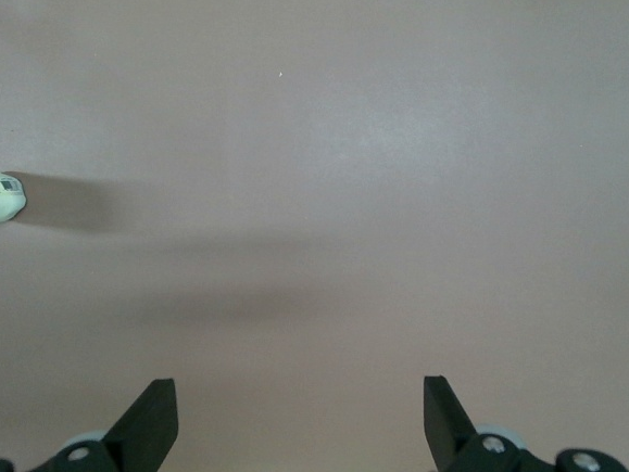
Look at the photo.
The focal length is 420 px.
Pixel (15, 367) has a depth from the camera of 67 centimeters.
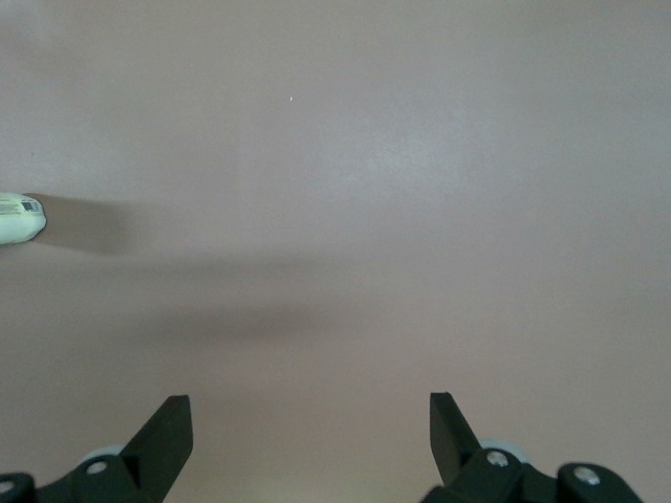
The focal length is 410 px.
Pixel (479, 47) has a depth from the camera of 60 centimeters.
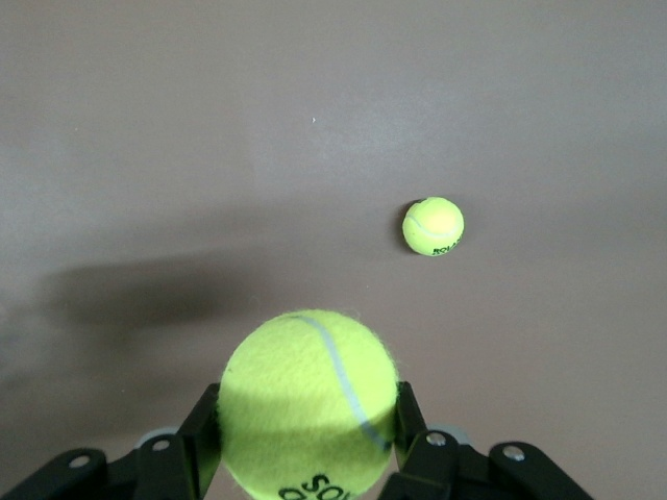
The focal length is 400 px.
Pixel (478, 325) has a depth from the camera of 53 centimeters.
